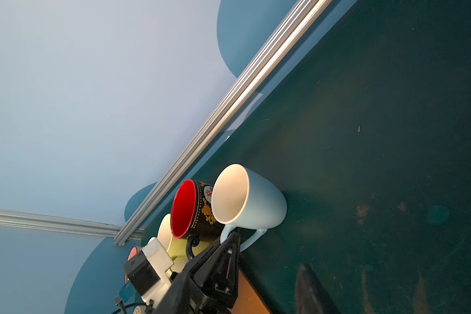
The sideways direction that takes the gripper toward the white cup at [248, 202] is right.
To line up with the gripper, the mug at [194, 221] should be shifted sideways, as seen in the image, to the right.
